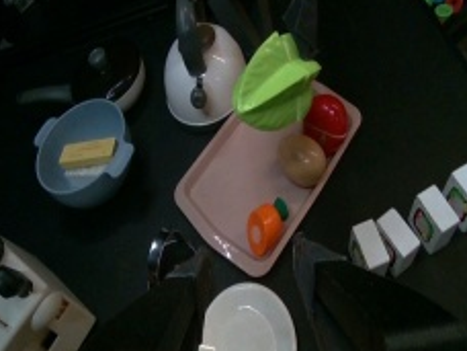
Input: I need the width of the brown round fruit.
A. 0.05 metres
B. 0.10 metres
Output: A. 0.05 metres
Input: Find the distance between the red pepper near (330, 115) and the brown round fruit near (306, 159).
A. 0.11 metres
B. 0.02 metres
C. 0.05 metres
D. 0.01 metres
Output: C. 0.05 metres
